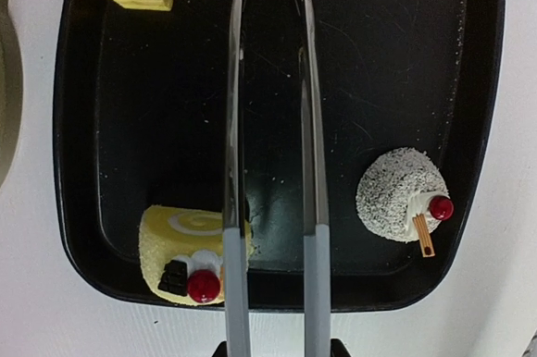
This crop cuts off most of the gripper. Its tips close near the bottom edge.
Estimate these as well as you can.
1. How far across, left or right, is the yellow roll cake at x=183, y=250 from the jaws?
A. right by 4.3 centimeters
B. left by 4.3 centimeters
B
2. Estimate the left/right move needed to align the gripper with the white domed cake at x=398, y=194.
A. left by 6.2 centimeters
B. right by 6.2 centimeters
B
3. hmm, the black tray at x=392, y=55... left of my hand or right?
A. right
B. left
A
